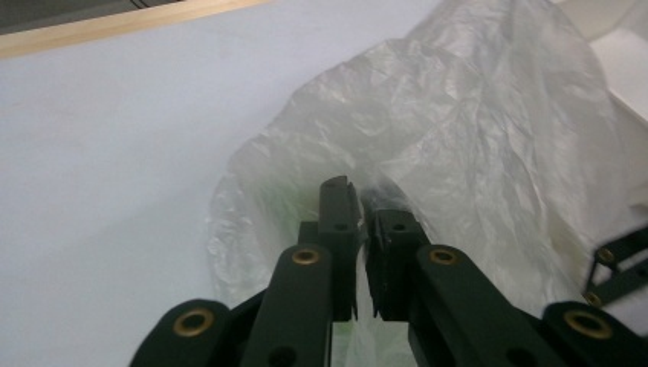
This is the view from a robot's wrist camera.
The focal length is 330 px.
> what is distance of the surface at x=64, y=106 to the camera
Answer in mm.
274
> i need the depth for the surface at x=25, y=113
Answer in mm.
265
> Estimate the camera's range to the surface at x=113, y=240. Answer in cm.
22.8
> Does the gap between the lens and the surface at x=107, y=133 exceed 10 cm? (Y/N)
Y
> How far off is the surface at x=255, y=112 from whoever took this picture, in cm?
29.6
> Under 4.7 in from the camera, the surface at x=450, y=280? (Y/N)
Y
